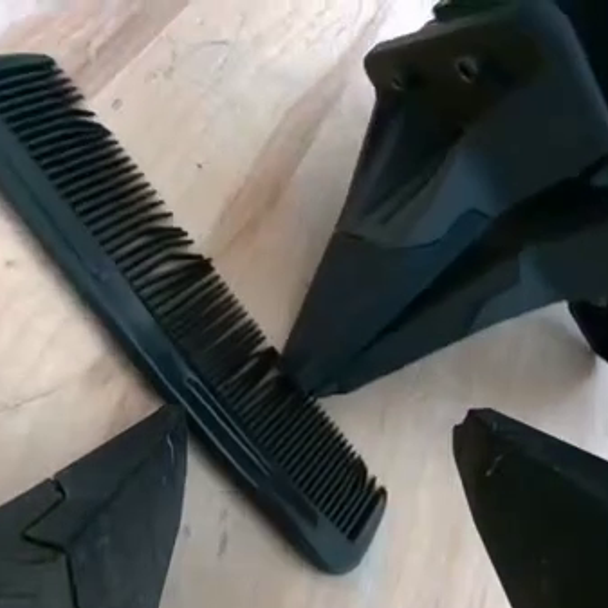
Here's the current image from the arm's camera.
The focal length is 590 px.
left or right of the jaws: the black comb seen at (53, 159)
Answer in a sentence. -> To grasp the black comb seen at (53, 159), the jaws have to slide left.
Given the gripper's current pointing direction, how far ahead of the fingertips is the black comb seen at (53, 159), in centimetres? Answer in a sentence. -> Depth-wise, along the approach, the black comb seen at (53, 159) lies in front of the fingers by 2.5 centimetres.
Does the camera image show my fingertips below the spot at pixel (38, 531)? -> No.
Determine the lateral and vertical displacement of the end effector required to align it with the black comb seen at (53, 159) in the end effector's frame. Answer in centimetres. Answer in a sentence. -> The alignment correction needed for the black comb seen at (53, 159) in the gripper frame is 5.3 centimetres to the left and 4.7 centimetres up.
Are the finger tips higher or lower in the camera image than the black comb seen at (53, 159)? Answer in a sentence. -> In the camera image, the finger tips appear lower than the black comb seen at (53, 159).
